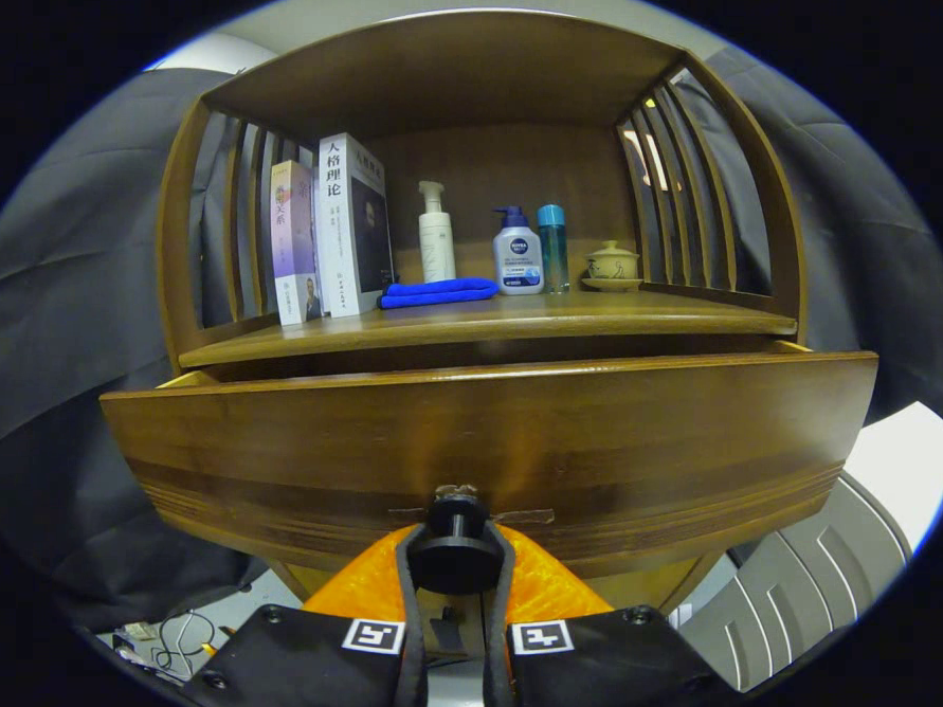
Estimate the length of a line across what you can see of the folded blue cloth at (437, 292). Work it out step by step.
Actual size ≈ 13.6 cm
Edges: (379, 298), (497, 286)
Size in pixels = √((497 − 379)² + (298 − 286)²) = 119 px
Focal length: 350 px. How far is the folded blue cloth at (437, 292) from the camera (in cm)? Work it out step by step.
Distance = focal length × actual size ÷ size in pixels = 350 × 13.6 ÷ 119 = 40.0 cm
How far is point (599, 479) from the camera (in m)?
0.136
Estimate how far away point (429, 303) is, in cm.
37.5
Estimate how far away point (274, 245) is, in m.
0.319
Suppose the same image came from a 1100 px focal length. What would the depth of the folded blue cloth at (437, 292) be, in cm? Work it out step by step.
Distance = focal length × actual size ÷ size in pixels = 1100 × 13.6 ÷ 119 = 125.7 cm
